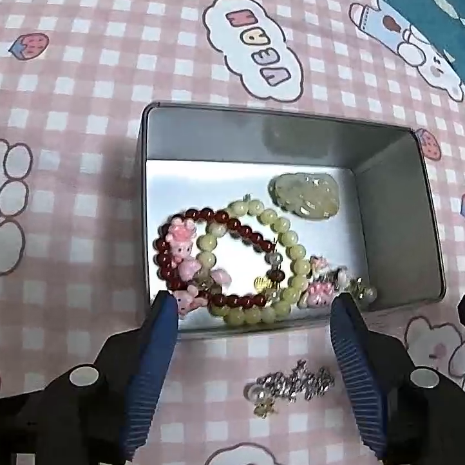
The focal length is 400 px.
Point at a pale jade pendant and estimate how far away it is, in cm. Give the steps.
Position in the image: (304, 195)
Edges: (303, 172), (303, 219)
Apparent span = 219 - 172 = 47 px
Physical span ≈ 2.8 cm
Distance = focal length × physical span / apparent span = 400 × 2.8 / 47 = 23.8 cm
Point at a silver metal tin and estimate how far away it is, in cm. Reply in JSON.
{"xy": [400, 232], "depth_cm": 21.4}
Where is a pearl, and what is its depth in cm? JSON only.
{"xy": [288, 384], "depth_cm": 20.7}
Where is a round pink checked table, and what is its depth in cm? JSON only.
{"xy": [98, 97], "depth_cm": 21.6}
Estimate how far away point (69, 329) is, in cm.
17.8
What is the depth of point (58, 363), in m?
0.170
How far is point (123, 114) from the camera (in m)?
0.218
